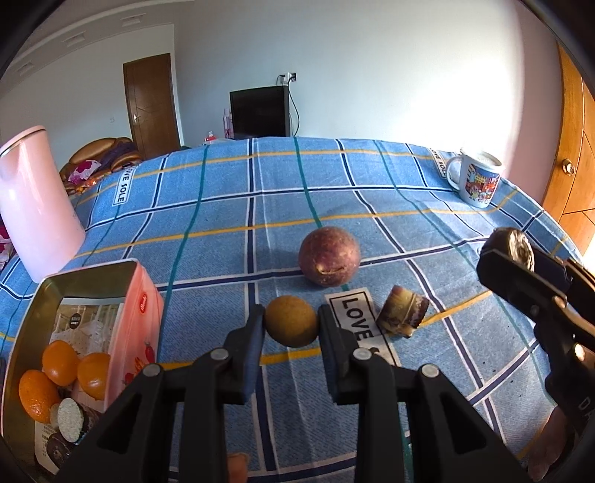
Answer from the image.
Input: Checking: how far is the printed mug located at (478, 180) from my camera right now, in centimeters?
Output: 28.9 centimeters
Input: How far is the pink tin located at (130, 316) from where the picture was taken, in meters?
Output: 0.115 meters
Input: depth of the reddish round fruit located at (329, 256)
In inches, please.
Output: 6.4 inches
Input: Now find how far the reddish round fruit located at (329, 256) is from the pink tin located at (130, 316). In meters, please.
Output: 0.144 meters
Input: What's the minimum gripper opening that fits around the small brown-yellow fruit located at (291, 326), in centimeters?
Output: 2.6 centimeters
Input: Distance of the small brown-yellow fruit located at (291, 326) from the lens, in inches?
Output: 4.0 inches
